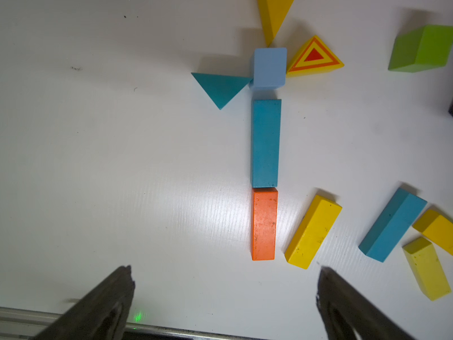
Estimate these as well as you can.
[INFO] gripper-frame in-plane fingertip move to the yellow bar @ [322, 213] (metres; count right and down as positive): [0.118, 0.060]
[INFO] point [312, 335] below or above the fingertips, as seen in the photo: below
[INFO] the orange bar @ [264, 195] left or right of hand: right
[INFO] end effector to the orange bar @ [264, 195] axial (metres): 0.123
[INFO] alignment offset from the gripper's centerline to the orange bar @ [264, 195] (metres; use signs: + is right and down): [0.045, 0.037]
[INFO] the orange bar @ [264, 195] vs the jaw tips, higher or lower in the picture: higher
